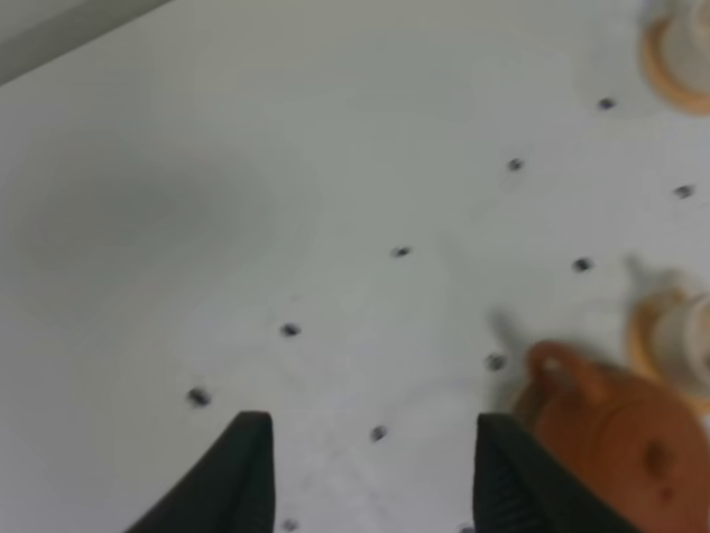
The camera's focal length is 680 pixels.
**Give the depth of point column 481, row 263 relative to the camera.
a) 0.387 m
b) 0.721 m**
a

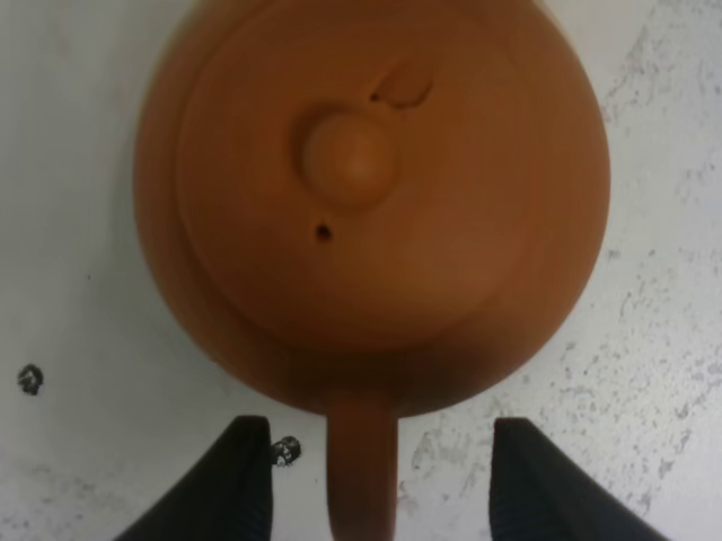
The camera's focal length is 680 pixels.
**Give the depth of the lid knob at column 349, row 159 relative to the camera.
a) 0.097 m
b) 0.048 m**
a

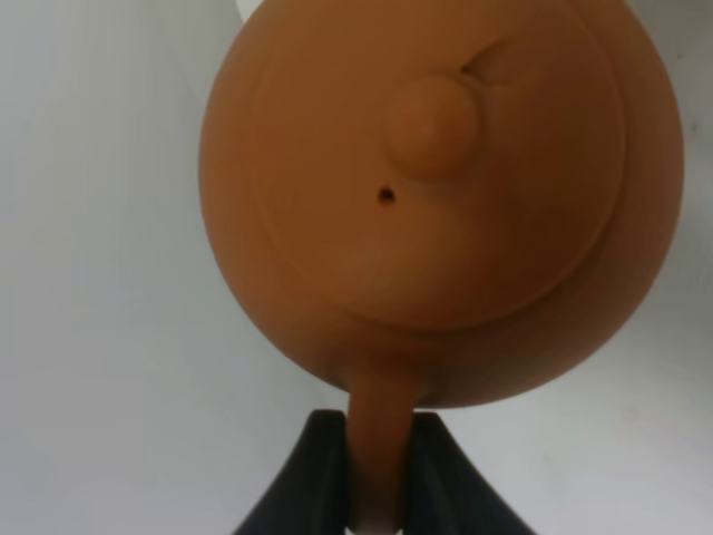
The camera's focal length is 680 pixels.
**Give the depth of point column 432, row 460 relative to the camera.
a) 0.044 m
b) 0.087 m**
b

